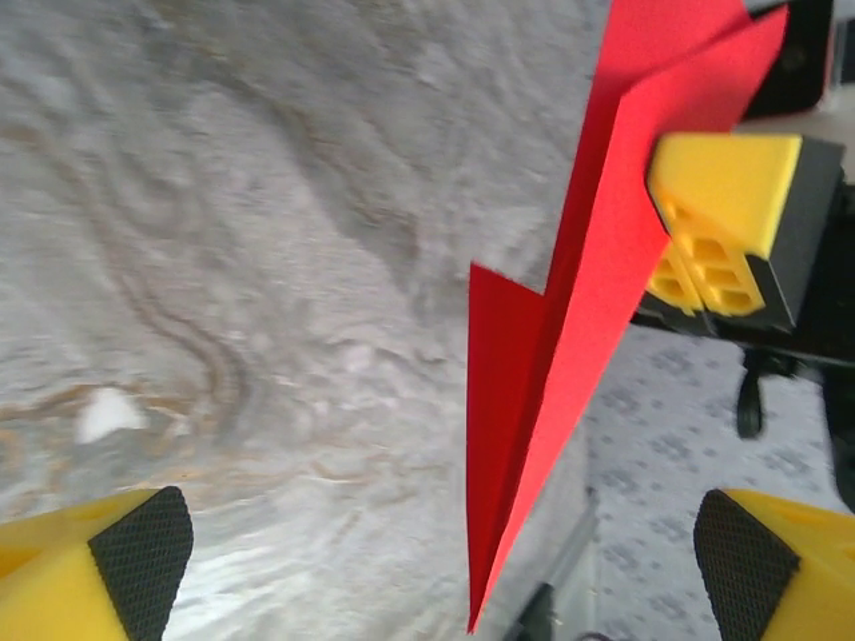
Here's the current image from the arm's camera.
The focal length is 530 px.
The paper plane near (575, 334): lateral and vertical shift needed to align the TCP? 3.2 centimeters to the right and 1.4 centimeters up
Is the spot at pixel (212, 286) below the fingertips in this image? no
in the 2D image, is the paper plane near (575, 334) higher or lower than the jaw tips higher
